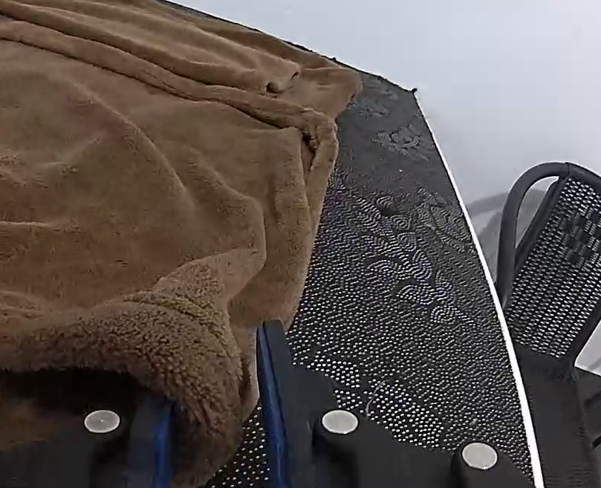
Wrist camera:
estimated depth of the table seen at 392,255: 12.0 inches.
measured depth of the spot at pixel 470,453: 3.0 inches.
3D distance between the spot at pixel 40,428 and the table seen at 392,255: 9.4 inches.
